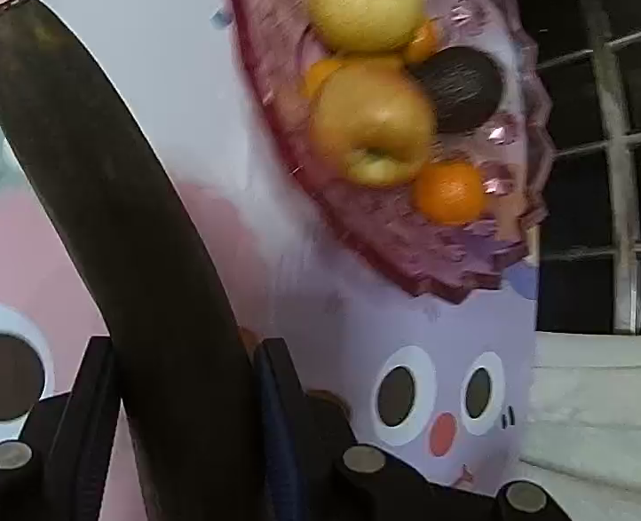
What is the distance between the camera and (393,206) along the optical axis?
1.088 feet

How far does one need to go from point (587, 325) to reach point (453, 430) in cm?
26.9

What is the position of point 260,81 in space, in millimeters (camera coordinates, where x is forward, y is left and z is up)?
(216, 23, 73)

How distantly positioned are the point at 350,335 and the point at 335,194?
10.5 centimetres

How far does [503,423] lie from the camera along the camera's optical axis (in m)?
0.453

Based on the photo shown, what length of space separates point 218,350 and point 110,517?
0.187 m

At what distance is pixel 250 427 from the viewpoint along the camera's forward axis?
0.348 feet

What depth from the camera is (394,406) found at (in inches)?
14.14

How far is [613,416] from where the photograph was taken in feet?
1.324

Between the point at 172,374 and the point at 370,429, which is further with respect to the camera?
the point at 370,429

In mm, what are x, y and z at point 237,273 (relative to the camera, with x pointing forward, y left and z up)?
(284, 43, -7)

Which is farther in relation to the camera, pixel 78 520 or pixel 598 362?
pixel 598 362

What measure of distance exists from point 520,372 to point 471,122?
0.241 metres

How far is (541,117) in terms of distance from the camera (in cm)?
38.2

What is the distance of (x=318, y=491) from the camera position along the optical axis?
0.081 m

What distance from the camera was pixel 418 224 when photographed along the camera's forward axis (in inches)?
12.99

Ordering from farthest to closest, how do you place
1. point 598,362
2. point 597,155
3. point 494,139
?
point 597,155
point 598,362
point 494,139
